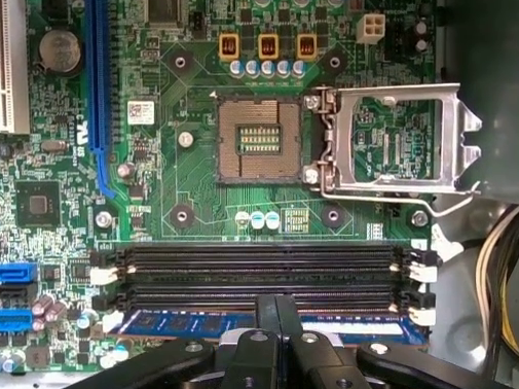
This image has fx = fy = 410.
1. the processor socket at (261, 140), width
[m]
0.040 m or so.
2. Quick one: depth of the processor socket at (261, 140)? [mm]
About 200 mm.
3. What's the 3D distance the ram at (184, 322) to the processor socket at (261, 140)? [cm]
My estimate is 9.3 cm.
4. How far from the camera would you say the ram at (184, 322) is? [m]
0.185 m from the camera.
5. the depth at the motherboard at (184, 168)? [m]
It's about 0.202 m away.
